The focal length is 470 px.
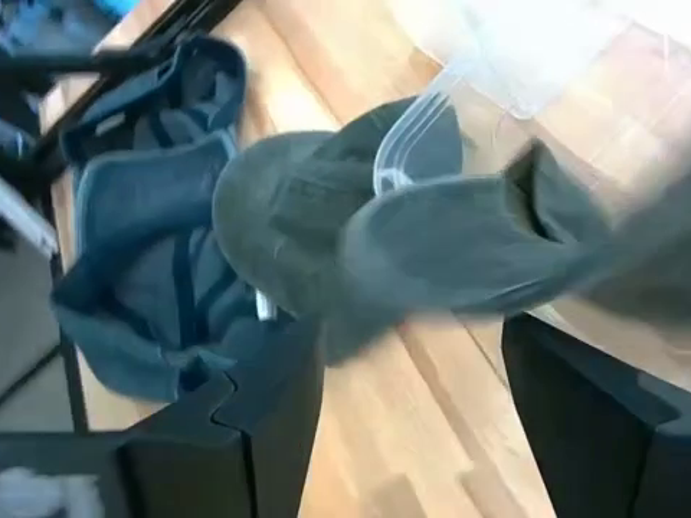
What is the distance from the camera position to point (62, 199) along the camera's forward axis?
0.63 meters

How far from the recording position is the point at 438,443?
0.31 metres

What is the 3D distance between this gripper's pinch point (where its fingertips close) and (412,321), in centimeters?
23.7

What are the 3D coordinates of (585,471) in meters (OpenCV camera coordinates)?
(0.039, 0.034, 0.072)

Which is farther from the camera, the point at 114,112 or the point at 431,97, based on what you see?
the point at 114,112

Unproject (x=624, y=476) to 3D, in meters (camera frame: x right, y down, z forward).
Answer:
(0.039, 0.031, 0.063)

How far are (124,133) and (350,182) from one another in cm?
38.4

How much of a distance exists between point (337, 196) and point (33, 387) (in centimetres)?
228.0

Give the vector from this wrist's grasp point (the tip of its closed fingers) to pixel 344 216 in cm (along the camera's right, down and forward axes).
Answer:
(-1.8, -4.7, 21.3)

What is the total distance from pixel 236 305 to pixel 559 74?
1.043ft

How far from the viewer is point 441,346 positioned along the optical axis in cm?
32.5

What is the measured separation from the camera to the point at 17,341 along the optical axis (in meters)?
2.27

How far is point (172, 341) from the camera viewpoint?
42.8 centimetres

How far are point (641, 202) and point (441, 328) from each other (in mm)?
155

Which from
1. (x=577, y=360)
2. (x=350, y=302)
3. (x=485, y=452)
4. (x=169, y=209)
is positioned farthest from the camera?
(x=169, y=209)

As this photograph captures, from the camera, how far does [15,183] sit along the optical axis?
2.057ft

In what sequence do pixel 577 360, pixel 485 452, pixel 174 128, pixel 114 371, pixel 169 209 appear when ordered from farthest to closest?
1. pixel 174 128
2. pixel 169 209
3. pixel 114 371
4. pixel 485 452
5. pixel 577 360

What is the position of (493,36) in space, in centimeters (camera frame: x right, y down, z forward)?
(12.3, -18.5, 38.0)

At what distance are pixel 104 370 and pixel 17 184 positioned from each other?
14.83 inches

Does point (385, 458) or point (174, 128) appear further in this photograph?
point (174, 128)

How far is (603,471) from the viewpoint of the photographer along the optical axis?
2.66 inches

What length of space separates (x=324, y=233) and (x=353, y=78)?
189mm

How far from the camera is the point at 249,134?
0.49 metres

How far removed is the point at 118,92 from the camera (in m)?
0.59

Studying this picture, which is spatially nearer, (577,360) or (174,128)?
(577,360)

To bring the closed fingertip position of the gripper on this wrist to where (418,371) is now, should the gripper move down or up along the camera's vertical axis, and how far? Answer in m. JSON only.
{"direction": "down", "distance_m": 0.061}

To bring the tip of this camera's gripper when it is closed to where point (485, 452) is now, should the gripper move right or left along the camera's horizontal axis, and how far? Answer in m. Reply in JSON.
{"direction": "right", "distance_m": 0.071}
